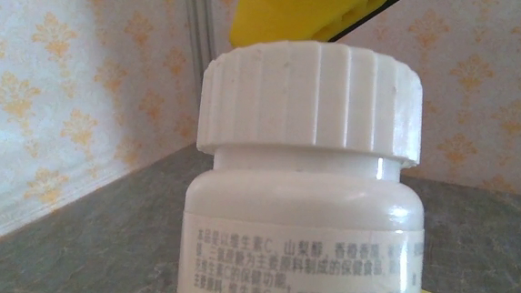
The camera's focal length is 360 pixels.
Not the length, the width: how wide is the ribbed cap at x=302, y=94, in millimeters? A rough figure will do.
15 mm
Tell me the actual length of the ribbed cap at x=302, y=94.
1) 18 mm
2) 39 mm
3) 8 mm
2
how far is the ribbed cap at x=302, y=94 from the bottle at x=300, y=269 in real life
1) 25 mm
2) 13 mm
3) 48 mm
1
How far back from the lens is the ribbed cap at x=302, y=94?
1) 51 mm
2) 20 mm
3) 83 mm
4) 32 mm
1
